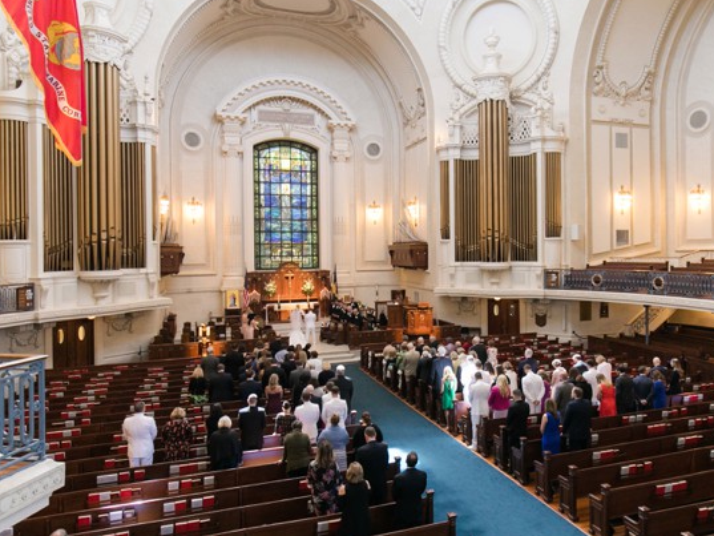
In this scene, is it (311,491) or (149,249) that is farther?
(149,249)

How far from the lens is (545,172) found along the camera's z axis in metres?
19.3

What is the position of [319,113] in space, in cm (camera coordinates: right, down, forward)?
(-133, -586, 2464)

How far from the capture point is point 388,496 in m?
7.59

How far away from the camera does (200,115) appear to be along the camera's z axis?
76.7 feet

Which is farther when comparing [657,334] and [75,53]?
[657,334]

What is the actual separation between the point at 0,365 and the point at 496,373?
26.3 feet

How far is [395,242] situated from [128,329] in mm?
9898

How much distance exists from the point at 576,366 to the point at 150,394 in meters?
7.39

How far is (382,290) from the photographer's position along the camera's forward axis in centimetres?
2520

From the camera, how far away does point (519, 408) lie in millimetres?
9354

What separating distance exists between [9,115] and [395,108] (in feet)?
45.0

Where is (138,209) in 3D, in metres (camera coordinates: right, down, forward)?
(-5.72, -1.59, 17.97)

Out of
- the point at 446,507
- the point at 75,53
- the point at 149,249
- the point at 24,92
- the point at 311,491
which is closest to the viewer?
the point at 75,53

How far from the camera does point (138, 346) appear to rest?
19290mm

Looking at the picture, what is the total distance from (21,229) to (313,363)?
25.3 feet

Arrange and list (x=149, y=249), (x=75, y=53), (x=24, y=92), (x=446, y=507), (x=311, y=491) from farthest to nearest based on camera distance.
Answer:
(x=149, y=249)
(x=24, y=92)
(x=446, y=507)
(x=311, y=491)
(x=75, y=53)

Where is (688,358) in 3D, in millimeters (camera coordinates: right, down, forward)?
(7755, 2113, 14512)

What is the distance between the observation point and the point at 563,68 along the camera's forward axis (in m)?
19.0

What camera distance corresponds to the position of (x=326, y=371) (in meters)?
12.4

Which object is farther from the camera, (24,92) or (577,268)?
(577,268)

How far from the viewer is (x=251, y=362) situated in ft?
42.4

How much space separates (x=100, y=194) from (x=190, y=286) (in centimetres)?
677
